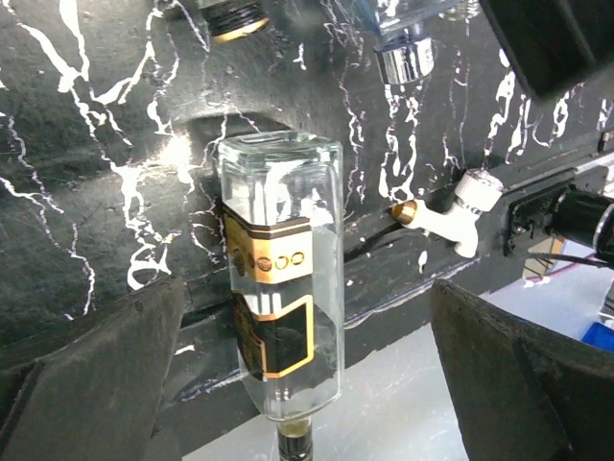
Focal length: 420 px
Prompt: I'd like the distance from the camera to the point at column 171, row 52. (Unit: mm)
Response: 232 millimeters.

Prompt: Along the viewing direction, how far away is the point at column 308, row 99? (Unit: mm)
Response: 286 millimeters.

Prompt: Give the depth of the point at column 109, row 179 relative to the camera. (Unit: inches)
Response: 9.4 inches.

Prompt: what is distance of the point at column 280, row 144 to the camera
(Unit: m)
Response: 0.252 meters.

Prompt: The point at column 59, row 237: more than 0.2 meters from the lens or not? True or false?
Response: True.

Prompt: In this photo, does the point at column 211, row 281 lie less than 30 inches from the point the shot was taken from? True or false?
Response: True.

